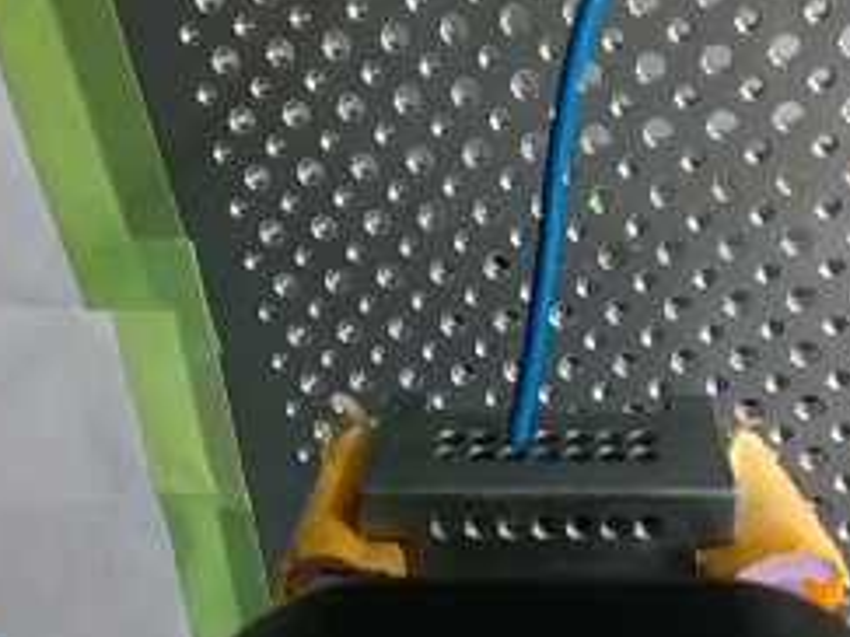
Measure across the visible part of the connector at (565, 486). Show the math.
Real size ≈ 4.0 cm
Opposite edges: (362, 486), (732, 486)
Apparent size = 732 - 362 = 370 px
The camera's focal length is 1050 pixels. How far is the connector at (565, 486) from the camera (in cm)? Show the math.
Depth = focal length × real size / apparent size = 1050 × 4.0 / 370 = 11.4 cm
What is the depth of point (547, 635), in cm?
8.1
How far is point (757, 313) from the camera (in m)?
0.350
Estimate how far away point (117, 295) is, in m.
0.398
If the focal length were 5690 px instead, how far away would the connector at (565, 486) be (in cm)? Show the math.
Depth = focal length × real size / apparent size = 5690 × 4.0 / 370 = 61.5 cm
